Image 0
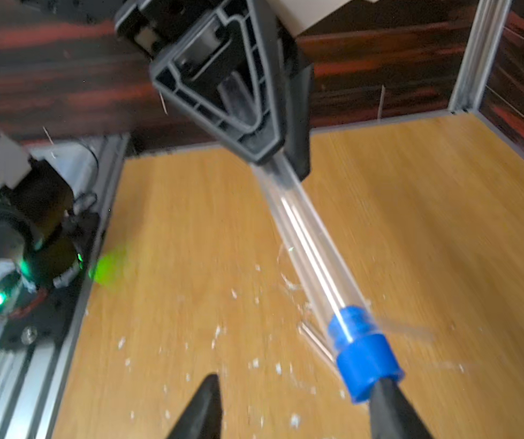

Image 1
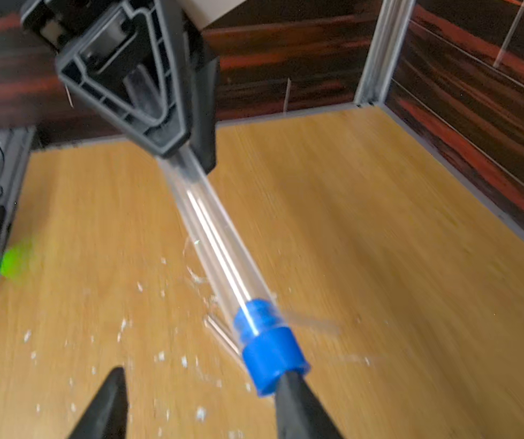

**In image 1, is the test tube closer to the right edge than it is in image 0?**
no

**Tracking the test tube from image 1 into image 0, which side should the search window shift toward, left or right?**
right

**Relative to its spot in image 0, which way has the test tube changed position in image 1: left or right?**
left

